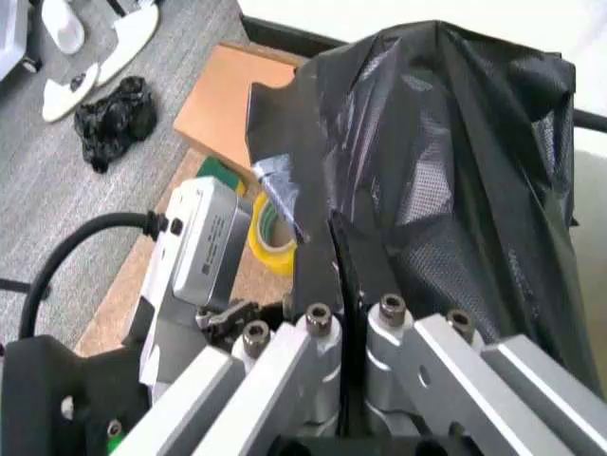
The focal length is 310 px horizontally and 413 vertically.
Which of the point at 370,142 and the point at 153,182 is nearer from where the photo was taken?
the point at 370,142

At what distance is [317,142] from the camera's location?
15.6 centimetres

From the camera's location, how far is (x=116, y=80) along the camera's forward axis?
3.093 feet

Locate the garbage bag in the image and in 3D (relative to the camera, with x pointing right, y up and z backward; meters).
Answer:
(446,161), at (0.063, 0.022, -0.133)

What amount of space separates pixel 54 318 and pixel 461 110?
0.878 metres

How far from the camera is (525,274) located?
131 millimetres

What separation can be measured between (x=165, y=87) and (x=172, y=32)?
0.568 ft

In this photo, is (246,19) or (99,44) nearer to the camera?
(246,19)

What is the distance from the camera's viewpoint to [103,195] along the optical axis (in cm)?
78.7

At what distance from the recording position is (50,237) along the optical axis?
0.816 meters

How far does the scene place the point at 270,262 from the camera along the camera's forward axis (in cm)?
50.4

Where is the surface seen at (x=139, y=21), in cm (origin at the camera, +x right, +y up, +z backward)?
(-50.2, 48.9, -95.3)

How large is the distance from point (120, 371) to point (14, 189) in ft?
3.857

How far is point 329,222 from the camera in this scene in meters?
0.134

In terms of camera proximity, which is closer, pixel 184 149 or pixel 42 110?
pixel 184 149

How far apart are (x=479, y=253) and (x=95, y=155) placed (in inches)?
36.20

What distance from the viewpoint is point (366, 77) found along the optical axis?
151 millimetres

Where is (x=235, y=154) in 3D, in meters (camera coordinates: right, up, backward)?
(-0.124, 0.109, -0.585)
